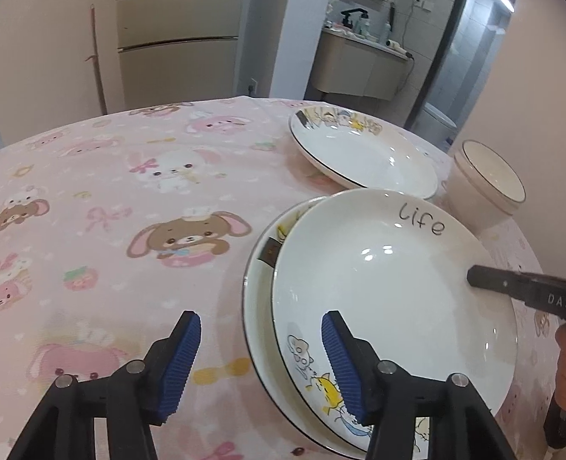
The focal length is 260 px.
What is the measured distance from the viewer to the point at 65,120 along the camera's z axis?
1.017 meters

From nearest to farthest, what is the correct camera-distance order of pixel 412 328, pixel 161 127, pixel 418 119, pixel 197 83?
pixel 412 328 < pixel 161 127 < pixel 197 83 < pixel 418 119

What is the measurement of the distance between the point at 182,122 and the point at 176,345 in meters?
0.316

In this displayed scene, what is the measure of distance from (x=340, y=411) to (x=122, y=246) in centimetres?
18.9

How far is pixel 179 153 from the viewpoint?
0.268 meters

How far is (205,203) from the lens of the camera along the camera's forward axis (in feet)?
0.741

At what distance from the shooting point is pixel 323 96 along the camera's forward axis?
198.4 cm

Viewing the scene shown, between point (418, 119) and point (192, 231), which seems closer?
point (192, 231)

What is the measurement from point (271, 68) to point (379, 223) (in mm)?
1365

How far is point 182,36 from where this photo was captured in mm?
810

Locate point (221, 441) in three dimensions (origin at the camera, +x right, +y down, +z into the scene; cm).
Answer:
(-3.3, 12.0, 11.0)

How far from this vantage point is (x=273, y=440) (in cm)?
11.7

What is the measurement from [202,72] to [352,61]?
3.102 feet

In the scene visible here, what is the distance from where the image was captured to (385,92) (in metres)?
1.723

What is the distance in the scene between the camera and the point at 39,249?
15.3 cm

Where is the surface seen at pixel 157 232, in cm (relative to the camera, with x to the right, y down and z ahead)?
(-10.1, 0.1, 19.5)

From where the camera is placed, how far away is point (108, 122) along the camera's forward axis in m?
0.298

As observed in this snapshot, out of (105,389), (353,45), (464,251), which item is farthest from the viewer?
(353,45)

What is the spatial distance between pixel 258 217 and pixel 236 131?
0.155 metres

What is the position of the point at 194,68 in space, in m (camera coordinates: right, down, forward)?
(-0.371, -0.728, 0.953)

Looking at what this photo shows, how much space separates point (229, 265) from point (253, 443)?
12.5 cm

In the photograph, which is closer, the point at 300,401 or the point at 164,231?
the point at 300,401

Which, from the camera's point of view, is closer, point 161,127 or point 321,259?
point 321,259
